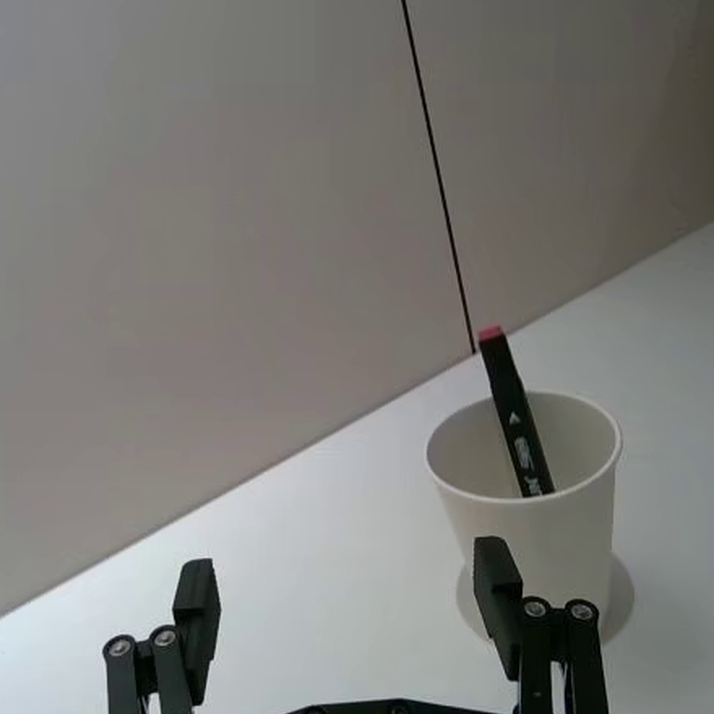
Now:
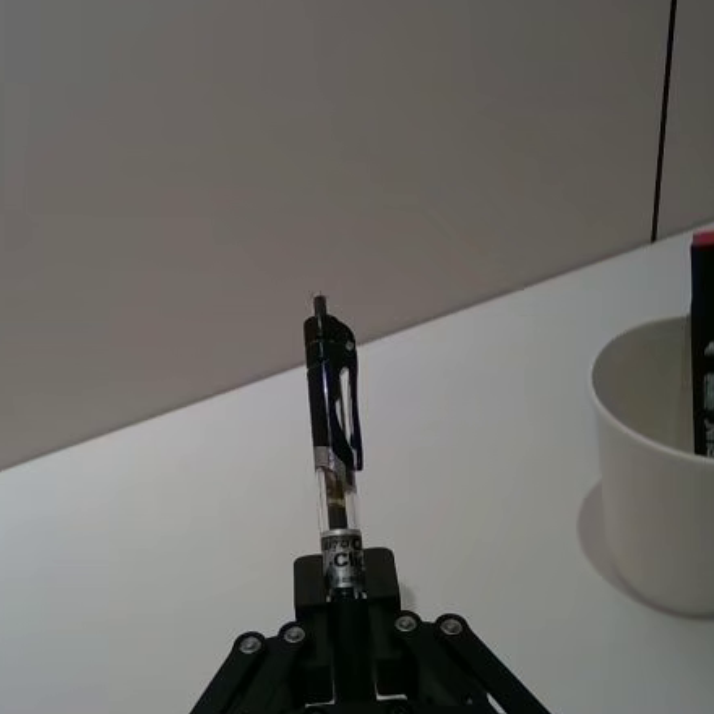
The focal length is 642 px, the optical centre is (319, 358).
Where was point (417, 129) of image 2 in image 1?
[254, 289]
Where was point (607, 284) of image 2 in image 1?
[443, 394]
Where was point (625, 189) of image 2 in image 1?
[438, 314]
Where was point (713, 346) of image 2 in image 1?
[514, 416]
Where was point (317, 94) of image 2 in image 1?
[162, 272]
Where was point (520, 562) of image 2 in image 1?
[416, 648]
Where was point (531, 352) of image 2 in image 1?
[391, 463]
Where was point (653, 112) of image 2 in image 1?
[443, 252]
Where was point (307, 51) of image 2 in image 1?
[148, 237]
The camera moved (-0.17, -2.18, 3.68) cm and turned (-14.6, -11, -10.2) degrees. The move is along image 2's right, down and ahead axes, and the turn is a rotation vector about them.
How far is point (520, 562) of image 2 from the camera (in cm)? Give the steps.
Same point in image 1: (416, 648)
Lens distortion: small
With the camera's turn undone = (416, 648) rotated by (14.6, 11, 10.2) degrees = (496, 498)
Parallax in y = 498 − 562 = -64 px
Pixels from centre = 498 − 358 = 140 px
Depth = (focal length × move down − pixels from centre × move ahead) ÷ parallax = (642 × (-2.18) − 140 × 3.68) ÷ (-64) = (-1399.56 − 515.2) ÷ (-64) = -1914.76 ÷ (-64) = 29.9 cm
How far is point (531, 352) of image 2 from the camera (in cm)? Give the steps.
Same point in image 1: (391, 463)
Lens distortion: small
With the camera's turn undone = (391, 463) rotated by (14.6, 11, 10.2) degrees = (513, 322)
Parallax in y = 322 − 352 = -30 px
Pixels from centre = 322 − 358 = -36 px
Depth = (focal length × move down − pixels from centre × move ahead) ÷ parallax = (642 × (-2.18) − (-36) × 3.68) ÷ (-30) = (-1399.56 − (-132.48)) ÷ (-30) = -1267.08 ÷ (-30) = 42.2 cm
